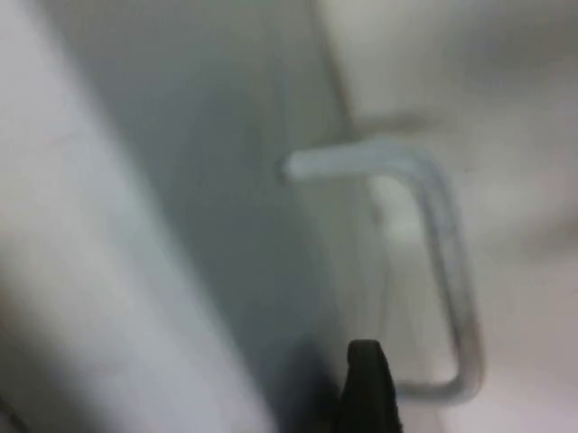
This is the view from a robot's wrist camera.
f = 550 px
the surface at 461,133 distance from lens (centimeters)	14.3
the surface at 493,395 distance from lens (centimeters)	19.2
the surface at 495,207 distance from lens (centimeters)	15.1
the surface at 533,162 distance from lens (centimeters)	13.9
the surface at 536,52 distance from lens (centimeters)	12.4
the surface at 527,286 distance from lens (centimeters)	16.1
